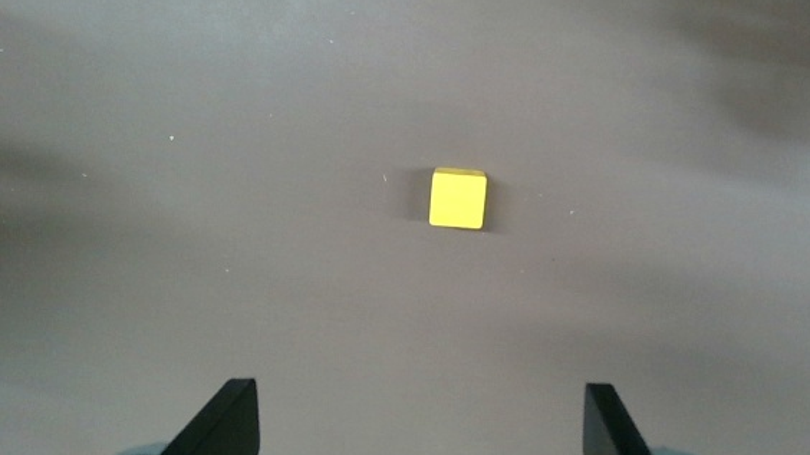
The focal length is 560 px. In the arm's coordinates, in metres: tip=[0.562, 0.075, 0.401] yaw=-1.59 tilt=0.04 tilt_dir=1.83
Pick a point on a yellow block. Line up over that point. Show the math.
Yellow block: pixel (460, 198)
Where the gripper would land: (461, 210)
Offset right in the picture ~ 0.000 m
Offset up in the picture ~ 0.011 m
Picture right, in the arm's axes = (cos(yaw), sin(yaw)) = (cos(-1.59), sin(-1.59)) = (-0.019, -1.000)
Picture up, in the arm's axes = (-sin(yaw), cos(yaw)) = (1.000, -0.019)
Move = offset right * picture right + offset up * picture up = 0.000 * (-0.019, -1.000) + 0.011 * (1.000, -0.019) = (0.011, 0.000) m
Goal = tip + move = (0.562, 0.075) + (0.011, 0.000) = (0.573, 0.075) m
Distance to move = sqrt(0.011**2 + 0.000**2) = 0.011 m
Lined up to begin with (within 0.02 m)? 0.011 < 0.02, so yes
